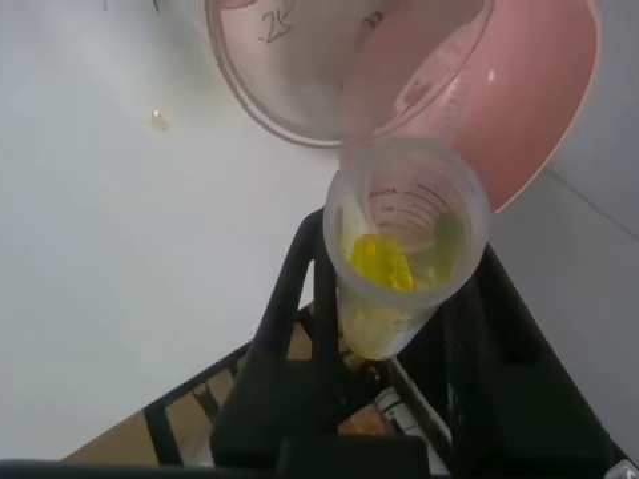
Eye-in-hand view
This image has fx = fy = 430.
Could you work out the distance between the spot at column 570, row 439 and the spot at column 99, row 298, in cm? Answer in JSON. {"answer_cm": 26.0}
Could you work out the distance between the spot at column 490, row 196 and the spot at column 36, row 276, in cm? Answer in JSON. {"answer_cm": 26.6}
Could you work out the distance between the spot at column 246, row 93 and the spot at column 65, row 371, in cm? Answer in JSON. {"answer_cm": 21.8}
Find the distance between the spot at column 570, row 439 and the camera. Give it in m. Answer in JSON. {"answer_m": 0.063}
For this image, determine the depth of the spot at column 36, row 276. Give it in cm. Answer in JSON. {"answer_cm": 23.0}
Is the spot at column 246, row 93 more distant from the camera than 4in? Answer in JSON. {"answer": true}
